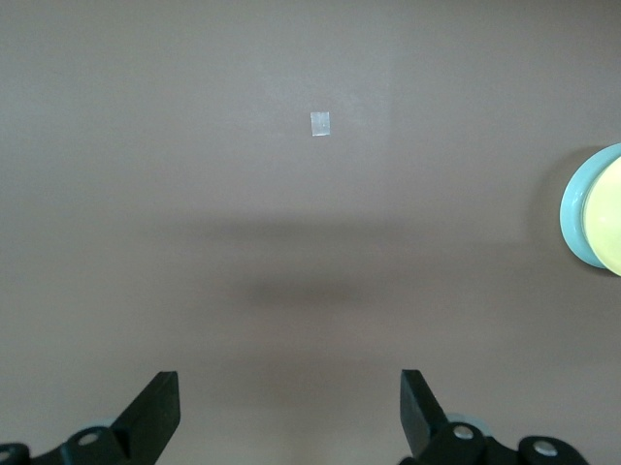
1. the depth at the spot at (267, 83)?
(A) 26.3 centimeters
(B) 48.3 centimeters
(B) 48.3 centimeters
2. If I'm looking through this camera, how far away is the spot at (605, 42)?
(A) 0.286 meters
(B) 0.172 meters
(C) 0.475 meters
(C) 0.475 meters
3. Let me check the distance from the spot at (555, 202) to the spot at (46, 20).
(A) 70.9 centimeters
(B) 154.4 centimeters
(A) 70.9 centimeters
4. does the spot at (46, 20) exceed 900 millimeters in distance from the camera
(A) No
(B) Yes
(A) No
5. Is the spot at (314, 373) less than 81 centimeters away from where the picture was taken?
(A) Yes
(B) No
(A) Yes
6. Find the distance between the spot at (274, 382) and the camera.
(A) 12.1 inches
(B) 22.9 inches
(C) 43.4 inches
(B) 22.9 inches
